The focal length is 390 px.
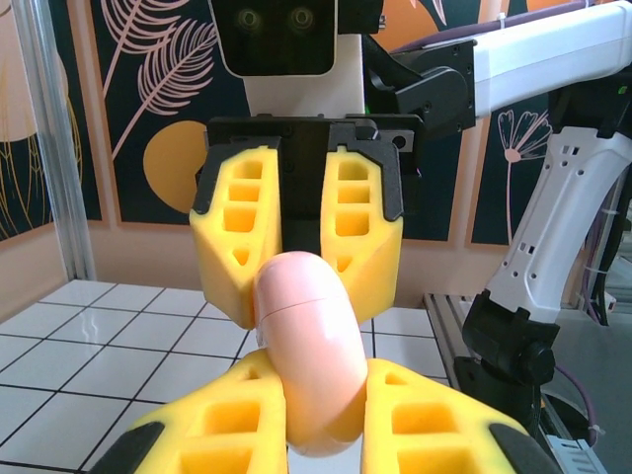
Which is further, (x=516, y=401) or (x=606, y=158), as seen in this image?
(x=516, y=401)

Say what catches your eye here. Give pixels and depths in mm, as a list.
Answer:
- case (310,346): 76 mm

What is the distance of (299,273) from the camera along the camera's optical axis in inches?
3.35

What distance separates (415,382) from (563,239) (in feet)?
1.25

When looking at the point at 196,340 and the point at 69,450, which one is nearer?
the point at 69,450

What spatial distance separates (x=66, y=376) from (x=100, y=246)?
0.38 metres

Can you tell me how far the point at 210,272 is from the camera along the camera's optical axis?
120 millimetres

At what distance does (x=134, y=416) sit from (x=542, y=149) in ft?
2.43

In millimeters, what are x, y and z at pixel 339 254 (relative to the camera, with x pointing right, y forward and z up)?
(7, 113, -4)

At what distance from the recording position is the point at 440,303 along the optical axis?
0.74 meters

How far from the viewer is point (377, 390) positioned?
0.07 meters

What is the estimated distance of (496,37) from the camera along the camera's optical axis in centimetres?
27.4

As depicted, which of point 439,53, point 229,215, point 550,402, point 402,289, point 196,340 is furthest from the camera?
point 402,289

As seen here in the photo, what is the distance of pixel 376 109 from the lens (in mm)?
242

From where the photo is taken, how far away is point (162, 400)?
48.0cm

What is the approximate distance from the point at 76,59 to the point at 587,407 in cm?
97.1

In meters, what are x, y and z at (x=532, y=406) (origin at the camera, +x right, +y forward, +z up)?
(0.248, 0.439, -0.190)

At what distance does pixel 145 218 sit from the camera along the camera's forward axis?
0.80m
